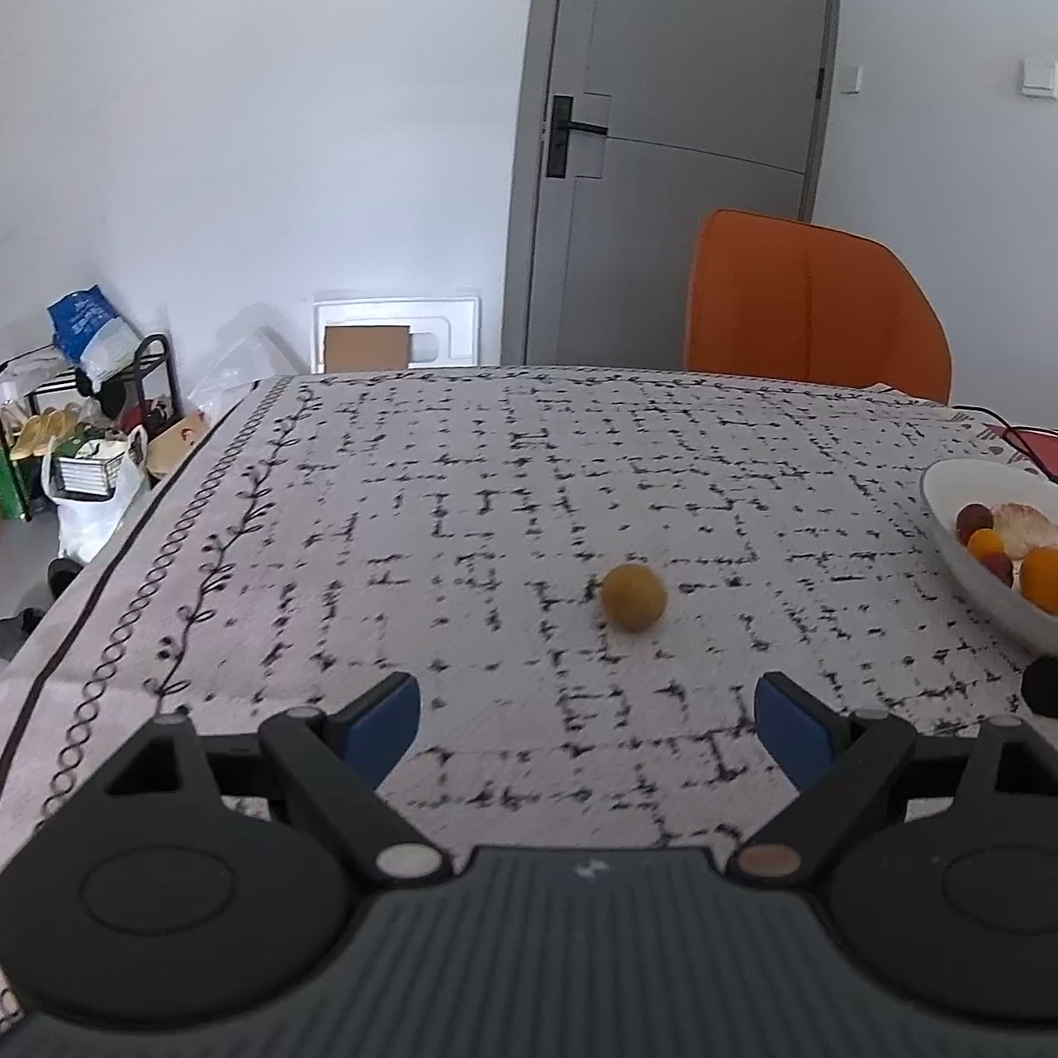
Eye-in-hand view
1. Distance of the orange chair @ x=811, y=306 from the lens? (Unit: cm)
80.1 centimeters
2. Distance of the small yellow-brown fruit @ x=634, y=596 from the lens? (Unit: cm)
24.0 centimeters
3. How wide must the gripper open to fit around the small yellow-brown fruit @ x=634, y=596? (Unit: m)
0.028 meters
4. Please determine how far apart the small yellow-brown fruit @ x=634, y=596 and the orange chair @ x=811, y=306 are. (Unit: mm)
728 millimeters
